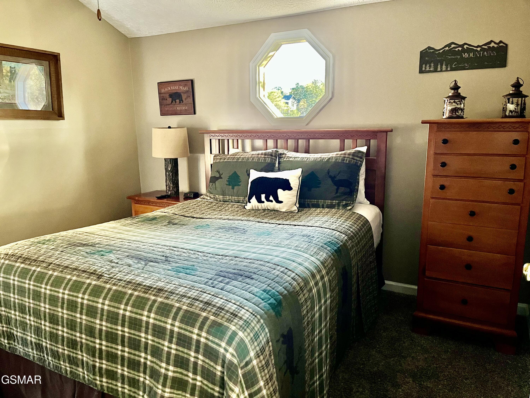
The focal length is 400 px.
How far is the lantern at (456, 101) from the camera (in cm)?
232.1
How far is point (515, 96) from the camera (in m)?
2.115
